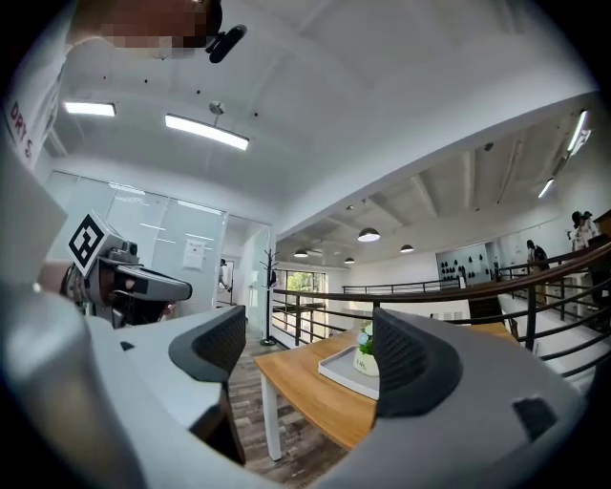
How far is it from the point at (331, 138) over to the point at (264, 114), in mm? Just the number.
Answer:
1233
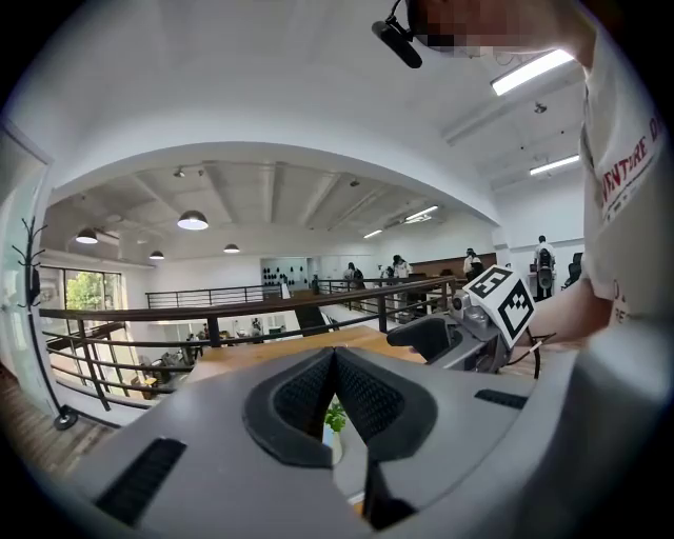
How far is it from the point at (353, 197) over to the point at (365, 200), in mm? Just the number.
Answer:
404
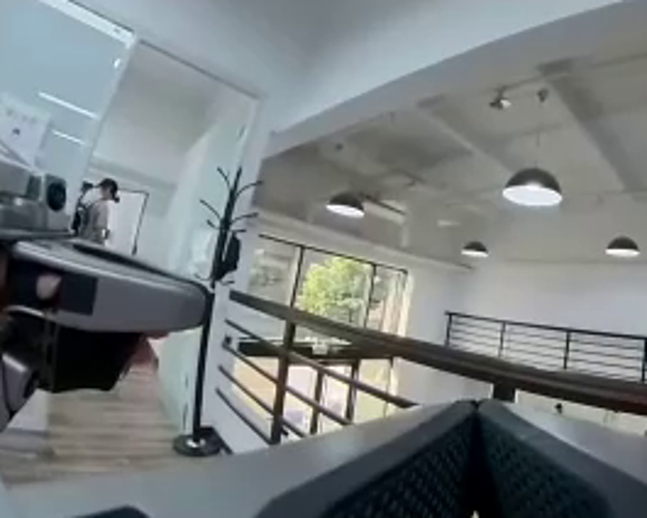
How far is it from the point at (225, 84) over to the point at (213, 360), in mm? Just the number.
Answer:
1823
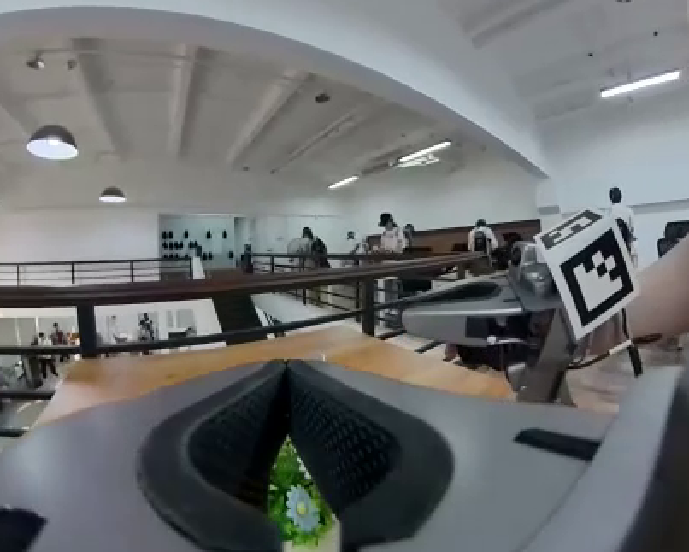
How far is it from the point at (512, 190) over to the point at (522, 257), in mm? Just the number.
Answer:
5913
